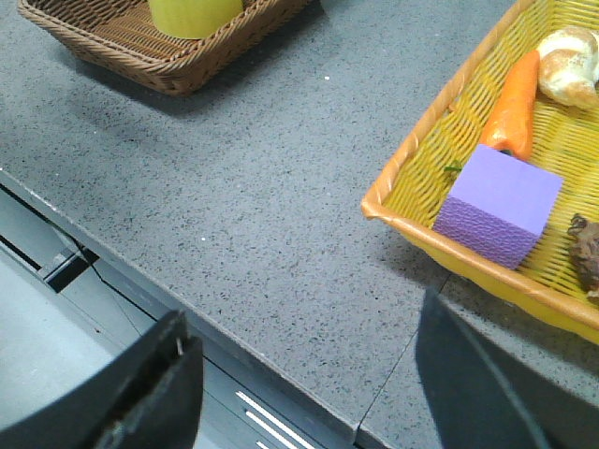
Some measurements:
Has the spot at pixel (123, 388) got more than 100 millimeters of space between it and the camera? no
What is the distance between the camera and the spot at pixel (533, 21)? It's 45.8 centimeters away.
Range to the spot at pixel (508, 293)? Roughly 28.2 centimeters.
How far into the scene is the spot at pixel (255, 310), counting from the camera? Around 33.2 centimeters.
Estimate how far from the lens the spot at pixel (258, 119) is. That's 46.7 centimeters.
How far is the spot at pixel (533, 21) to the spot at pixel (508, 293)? roughly 31.4 centimeters
